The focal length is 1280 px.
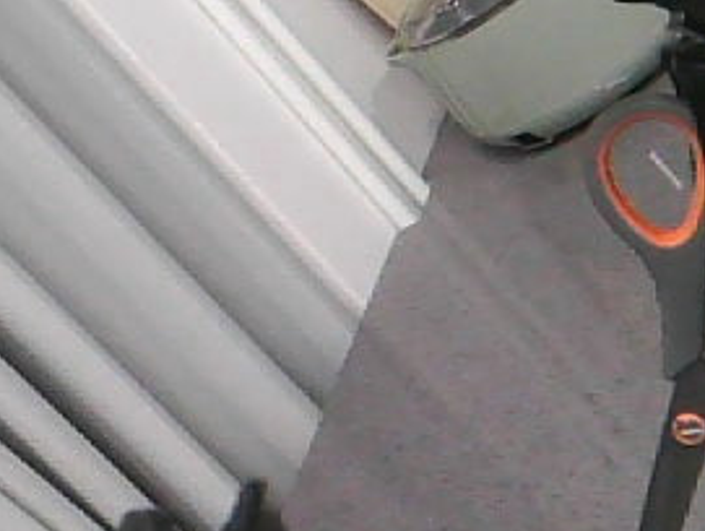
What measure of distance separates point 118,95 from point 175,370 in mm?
212

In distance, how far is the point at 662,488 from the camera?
1.467 ft

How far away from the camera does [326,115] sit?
1.084m

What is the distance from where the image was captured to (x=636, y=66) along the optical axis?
39.71 inches

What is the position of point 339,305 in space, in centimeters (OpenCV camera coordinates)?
(-1.1, 3.3, 105.6)

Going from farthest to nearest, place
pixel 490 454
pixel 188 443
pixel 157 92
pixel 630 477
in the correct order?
pixel 157 92 > pixel 188 443 > pixel 490 454 > pixel 630 477

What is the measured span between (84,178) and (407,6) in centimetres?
42.3

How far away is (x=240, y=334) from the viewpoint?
3.164 feet

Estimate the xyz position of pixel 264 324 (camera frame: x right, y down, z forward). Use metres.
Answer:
(-0.069, 0.046, 1.000)

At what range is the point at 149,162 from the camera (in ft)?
3.119

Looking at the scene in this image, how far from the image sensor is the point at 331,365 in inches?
41.03

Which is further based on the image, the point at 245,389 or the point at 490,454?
the point at 245,389

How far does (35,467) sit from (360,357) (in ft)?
1.047

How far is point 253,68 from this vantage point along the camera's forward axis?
3.435 ft

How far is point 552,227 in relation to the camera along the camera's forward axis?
99.4cm

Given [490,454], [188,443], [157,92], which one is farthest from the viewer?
[157,92]

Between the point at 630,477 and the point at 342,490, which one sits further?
the point at 342,490

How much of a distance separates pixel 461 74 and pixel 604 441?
1.289 feet

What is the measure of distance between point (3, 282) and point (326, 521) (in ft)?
0.907

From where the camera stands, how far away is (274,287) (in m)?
1.003

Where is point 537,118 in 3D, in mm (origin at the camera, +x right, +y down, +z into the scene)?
(148, -120, 1066)

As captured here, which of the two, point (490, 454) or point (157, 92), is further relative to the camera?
point (157, 92)

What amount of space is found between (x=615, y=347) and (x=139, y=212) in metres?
0.353
